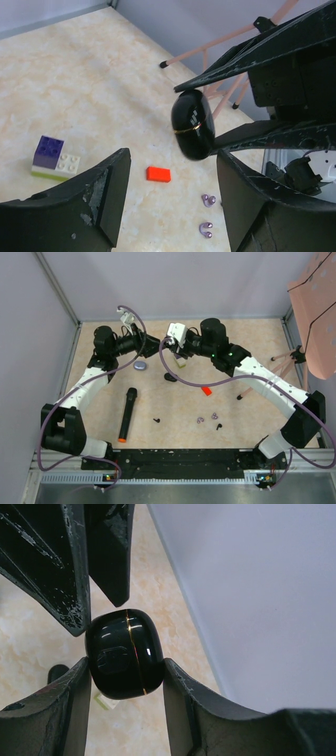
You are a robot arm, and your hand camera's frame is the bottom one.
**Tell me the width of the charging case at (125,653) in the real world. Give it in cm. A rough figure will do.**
4 cm

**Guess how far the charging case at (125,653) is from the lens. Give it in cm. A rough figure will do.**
13 cm

